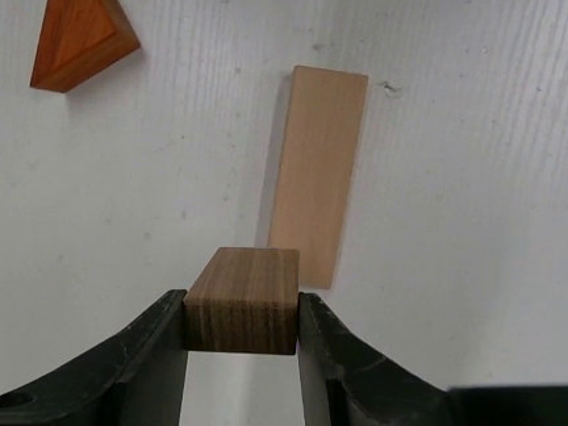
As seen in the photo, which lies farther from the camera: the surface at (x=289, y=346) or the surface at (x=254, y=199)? the surface at (x=254, y=199)
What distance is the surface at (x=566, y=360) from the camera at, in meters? 0.232 m
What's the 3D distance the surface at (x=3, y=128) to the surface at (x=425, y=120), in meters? 0.188 m
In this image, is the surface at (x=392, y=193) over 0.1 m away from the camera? yes
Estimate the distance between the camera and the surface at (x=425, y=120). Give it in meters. 0.221 m
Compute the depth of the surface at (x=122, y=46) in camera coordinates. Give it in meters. 0.211 m
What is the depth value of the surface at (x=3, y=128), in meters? 0.231 m
